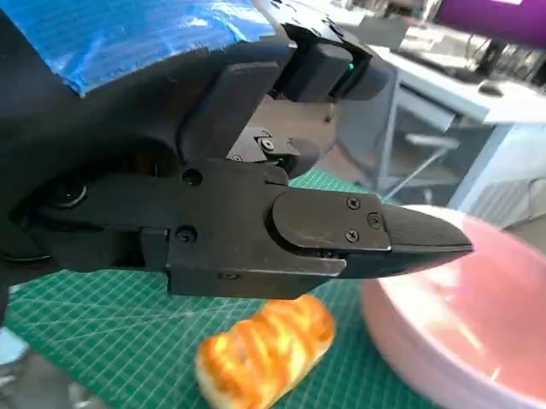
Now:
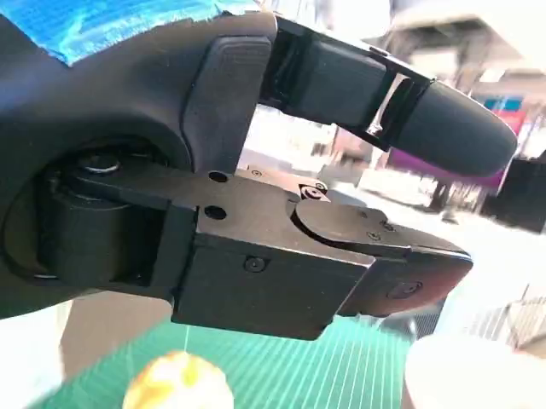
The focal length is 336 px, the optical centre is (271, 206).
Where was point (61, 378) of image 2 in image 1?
hidden
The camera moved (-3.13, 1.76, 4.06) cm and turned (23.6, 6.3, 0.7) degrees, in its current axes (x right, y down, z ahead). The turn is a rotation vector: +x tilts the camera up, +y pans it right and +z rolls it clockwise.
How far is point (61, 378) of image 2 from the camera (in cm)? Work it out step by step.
Same point in image 1: hidden, so can't triangulate
Depth by eye ~ 26.2 cm
